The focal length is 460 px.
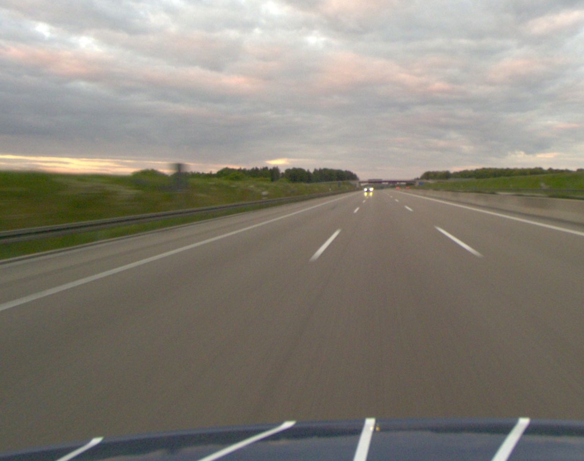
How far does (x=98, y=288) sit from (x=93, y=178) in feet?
61.5

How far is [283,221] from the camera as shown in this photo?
77.2 feet

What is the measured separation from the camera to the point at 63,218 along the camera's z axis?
787 inches

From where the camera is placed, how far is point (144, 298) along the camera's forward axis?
7.92 meters

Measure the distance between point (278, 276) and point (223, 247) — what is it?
17.2ft

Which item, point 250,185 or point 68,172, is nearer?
point 68,172

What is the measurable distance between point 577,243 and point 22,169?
2198 centimetres

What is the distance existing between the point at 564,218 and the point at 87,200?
65.0 feet

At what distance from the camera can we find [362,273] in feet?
28.5

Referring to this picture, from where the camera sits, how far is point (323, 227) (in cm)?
1879

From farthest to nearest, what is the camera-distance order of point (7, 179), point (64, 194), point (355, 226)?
point (64, 194) → point (7, 179) → point (355, 226)

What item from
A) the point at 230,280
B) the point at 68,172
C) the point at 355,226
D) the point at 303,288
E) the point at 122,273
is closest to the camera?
the point at 303,288

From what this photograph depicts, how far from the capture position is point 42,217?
753 inches

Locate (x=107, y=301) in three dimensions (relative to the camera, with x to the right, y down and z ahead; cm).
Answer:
(-273, 107, 782)

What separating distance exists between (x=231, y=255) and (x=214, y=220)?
13905mm

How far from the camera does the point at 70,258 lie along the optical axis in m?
13.3

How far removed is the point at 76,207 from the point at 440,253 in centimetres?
1650

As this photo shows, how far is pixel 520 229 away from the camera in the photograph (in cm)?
1479

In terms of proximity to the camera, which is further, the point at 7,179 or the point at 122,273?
the point at 7,179

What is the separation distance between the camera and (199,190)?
36.9m

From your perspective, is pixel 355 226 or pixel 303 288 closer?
pixel 303 288

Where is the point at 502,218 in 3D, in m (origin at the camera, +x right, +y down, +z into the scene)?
(9.56, -0.52, 19.15)

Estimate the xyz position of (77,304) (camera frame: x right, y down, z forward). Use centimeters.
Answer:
(-315, 110, 780)
